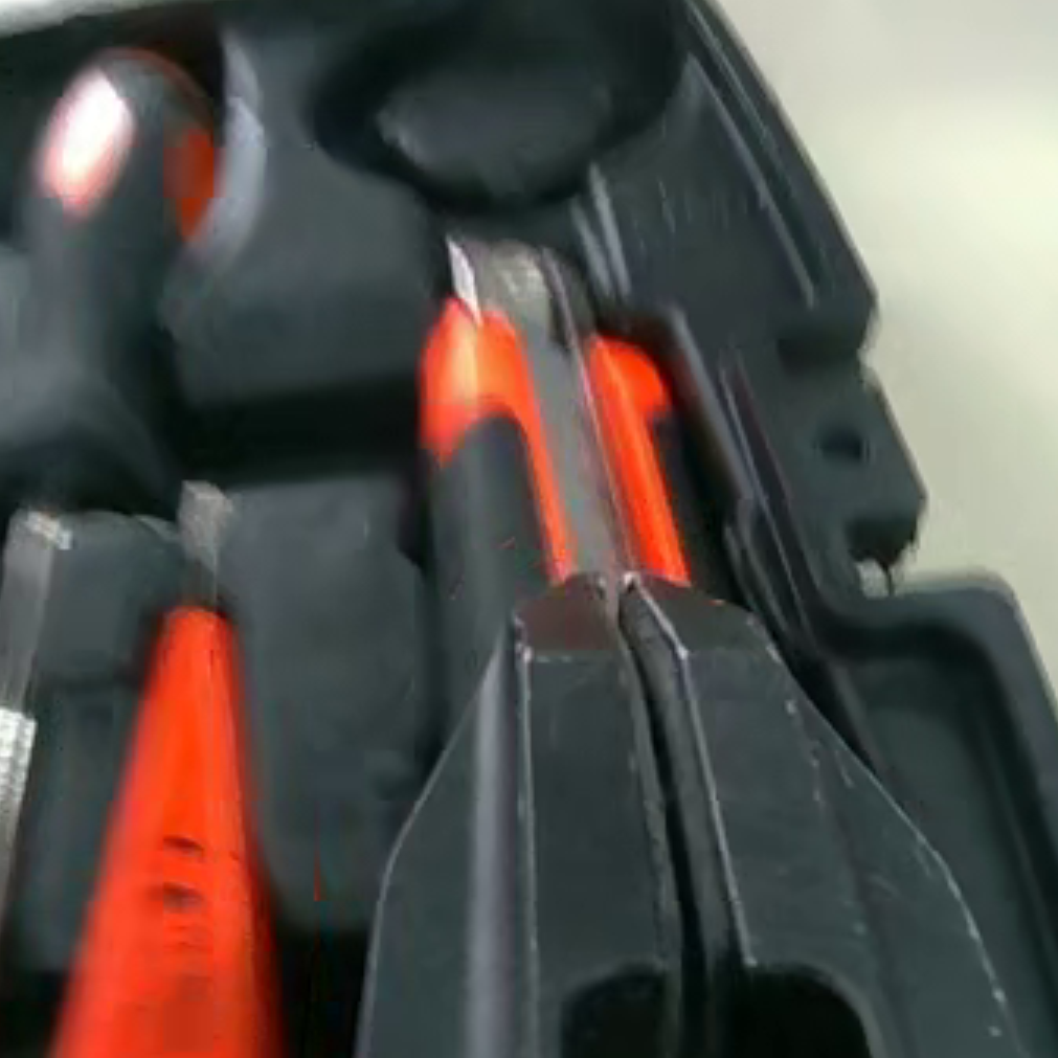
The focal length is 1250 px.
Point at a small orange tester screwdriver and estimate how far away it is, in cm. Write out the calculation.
Position in the image: (152, 955)
Edge pixels: (83, 951), (279, 978)
Size in the image = √((279 - 83)² + (978 - 951)²) = 198 px
Real size ≈ 1.7 cm
Distance from the camera = focal length × real size / size in the image = 1250 × 1.7 / 198 = 10.7 cm
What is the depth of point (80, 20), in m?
0.196
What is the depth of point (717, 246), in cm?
14.9
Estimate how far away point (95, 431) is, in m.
0.145
